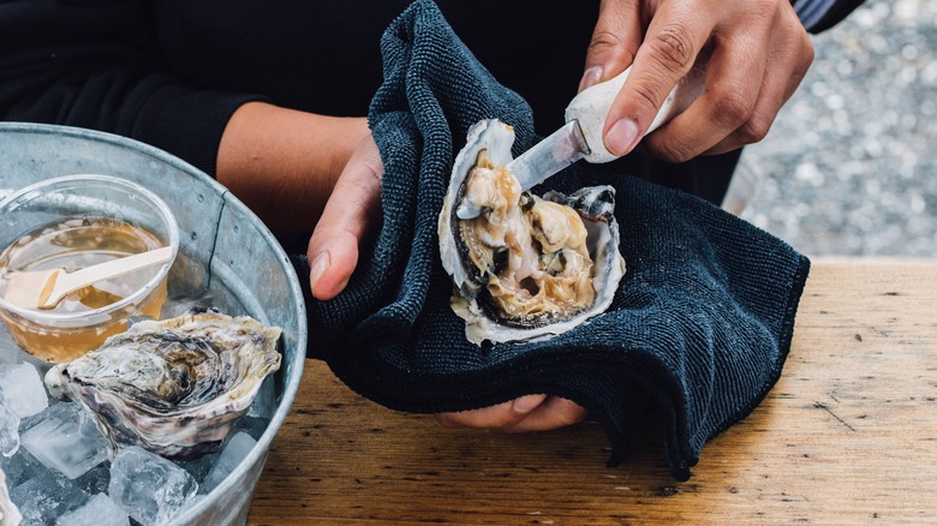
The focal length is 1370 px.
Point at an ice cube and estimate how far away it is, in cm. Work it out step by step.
Location: (66, 440)
Edge pixels: (31, 426), (106, 458)
Size in pixels = sqrt((106 - 31)**2 + (458 - 426)**2) = 82 px
Physical size ~ 3.3 cm
Distance from the camera = focal length * physical size / size in pixels = 1370 * 3.3 / 82 = 55.1 cm
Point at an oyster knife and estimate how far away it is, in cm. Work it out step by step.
Location: (592, 126)
Edge pixels: (511, 172), (705, 69)
Size in pixels = sqrt((705 - 511)**2 + (172 - 69)**2) = 220 px
Physical size ~ 10.3 cm
Distance from the camera = focal length * physical size / size in pixels = 1370 * 10.3 / 220 = 64.1 cm
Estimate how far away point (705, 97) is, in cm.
68.8
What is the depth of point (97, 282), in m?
0.605
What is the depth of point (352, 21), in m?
0.829
